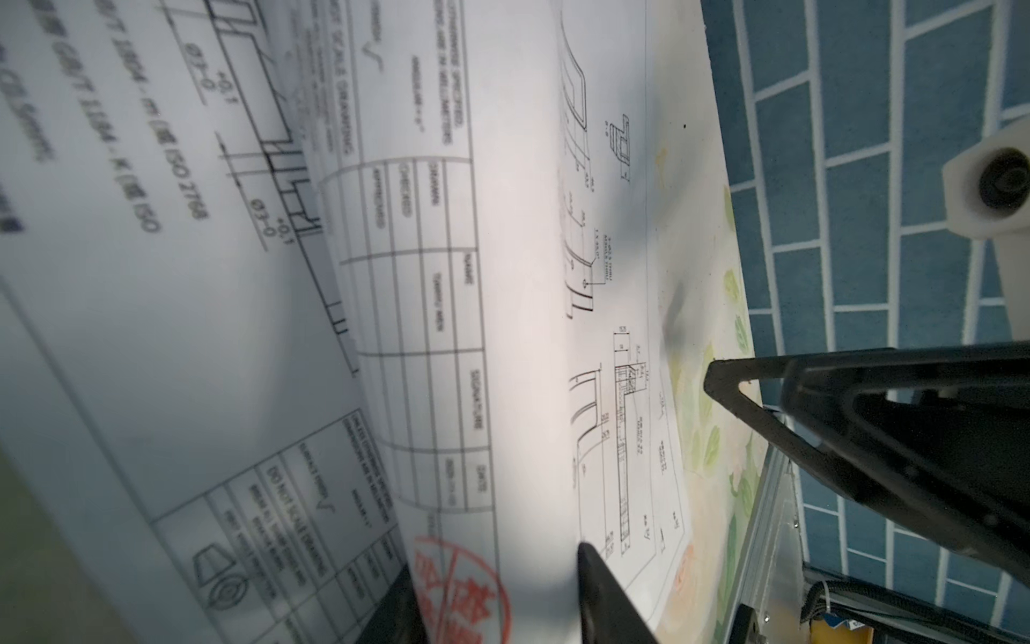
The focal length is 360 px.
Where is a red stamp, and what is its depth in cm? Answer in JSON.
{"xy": [459, 591], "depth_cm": 6.8}
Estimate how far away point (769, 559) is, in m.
0.366
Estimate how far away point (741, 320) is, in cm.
31.3
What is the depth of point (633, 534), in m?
0.170
